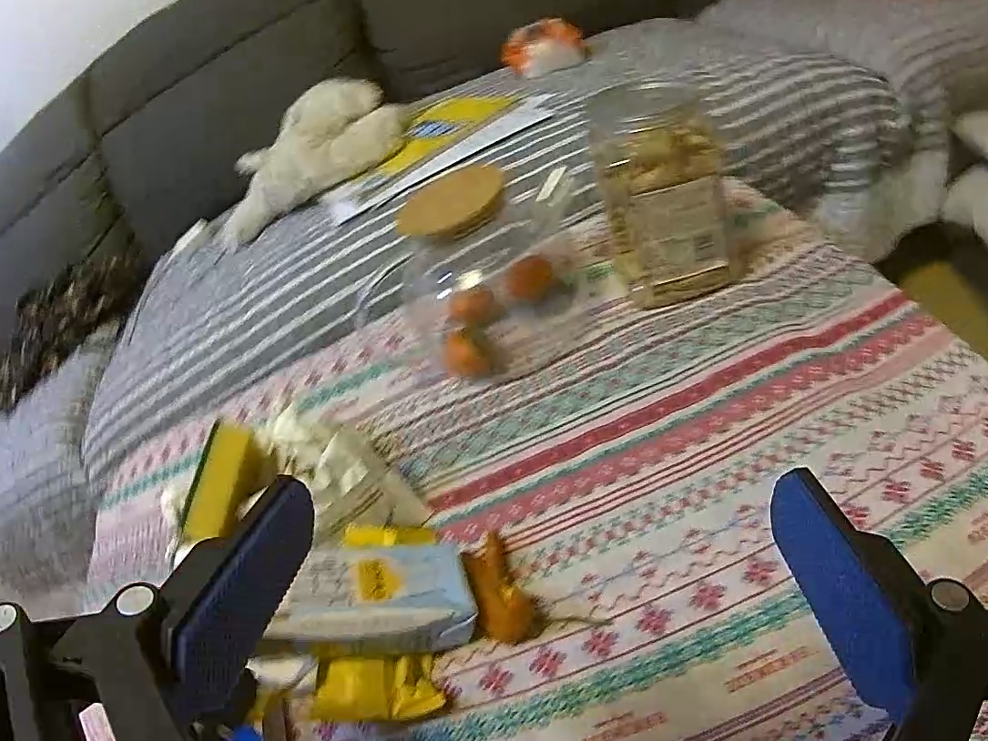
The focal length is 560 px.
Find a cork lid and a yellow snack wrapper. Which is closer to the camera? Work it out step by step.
Cork lid: pixel (460, 199), depth ≈ 37.1 cm
Yellow snack wrapper: pixel (389, 685), depth ≈ 23.7 cm
Comparison: 23.7 < 37.1
Answer: yellow snack wrapper
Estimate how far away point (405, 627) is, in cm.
23.4
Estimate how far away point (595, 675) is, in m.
0.23
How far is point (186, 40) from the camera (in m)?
0.81
